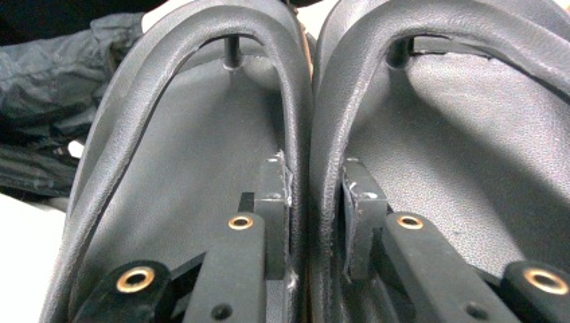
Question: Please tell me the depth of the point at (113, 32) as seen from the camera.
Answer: The distance between the lens and the point at (113, 32) is 12.3 inches.

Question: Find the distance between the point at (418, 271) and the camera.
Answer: The camera is separated from the point at (418, 271) by 2.3 inches.

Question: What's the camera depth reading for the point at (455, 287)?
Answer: The distance from the camera to the point at (455, 287) is 2.1 inches.

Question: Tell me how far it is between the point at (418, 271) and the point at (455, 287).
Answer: A string stretched from the point at (418, 271) to the point at (455, 287) would measure 0.3 inches.

